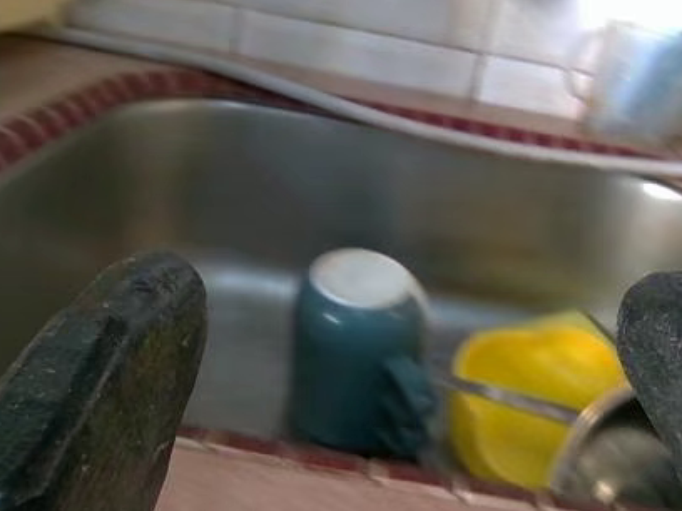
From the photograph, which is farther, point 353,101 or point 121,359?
point 353,101

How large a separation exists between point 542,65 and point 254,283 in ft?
0.89

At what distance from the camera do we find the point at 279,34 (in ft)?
1.68

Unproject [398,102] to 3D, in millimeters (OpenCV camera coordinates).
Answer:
(42, -109, 473)

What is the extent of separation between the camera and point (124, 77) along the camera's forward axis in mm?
420

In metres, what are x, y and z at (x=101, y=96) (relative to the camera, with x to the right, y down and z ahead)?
(-0.140, -0.093, 0.394)

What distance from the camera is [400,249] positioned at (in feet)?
1.56

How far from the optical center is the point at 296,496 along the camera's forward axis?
15.0cm

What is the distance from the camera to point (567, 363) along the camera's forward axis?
378mm

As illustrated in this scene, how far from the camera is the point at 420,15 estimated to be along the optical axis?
0.50 meters

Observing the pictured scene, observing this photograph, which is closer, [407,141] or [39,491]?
[39,491]

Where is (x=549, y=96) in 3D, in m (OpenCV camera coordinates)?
(0.162, -0.124, 0.508)

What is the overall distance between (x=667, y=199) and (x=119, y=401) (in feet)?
1.42

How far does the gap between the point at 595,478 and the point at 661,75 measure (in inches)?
10.95

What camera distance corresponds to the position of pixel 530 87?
508mm

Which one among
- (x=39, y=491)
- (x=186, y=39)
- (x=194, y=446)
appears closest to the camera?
(x=39, y=491)

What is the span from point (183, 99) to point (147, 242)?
0.10 meters

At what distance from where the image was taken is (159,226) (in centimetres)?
44.5

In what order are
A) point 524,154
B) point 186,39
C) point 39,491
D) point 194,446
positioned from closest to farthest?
point 39,491
point 194,446
point 524,154
point 186,39

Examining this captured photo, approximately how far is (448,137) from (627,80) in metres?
0.13

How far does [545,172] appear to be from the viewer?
17.36 inches

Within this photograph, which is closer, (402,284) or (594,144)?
(402,284)

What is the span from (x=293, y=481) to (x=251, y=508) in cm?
1.2
